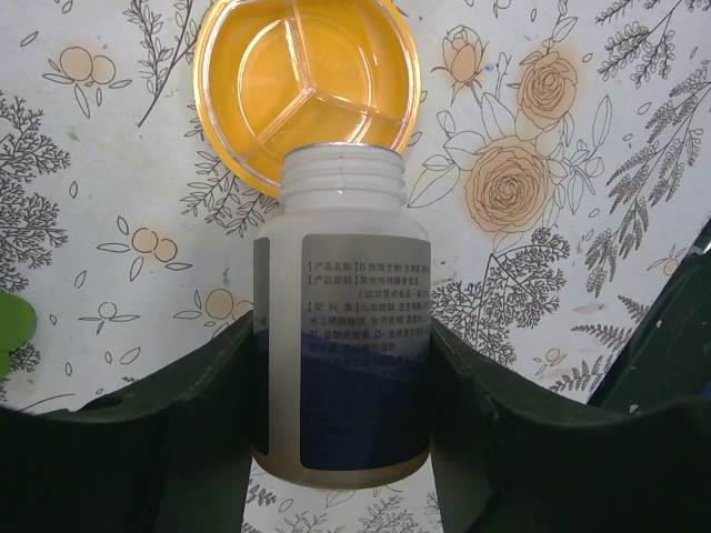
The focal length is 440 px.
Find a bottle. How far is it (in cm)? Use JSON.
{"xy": [341, 263], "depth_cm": 10.2}
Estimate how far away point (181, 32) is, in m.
0.142
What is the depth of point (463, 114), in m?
0.170
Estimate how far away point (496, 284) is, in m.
0.197
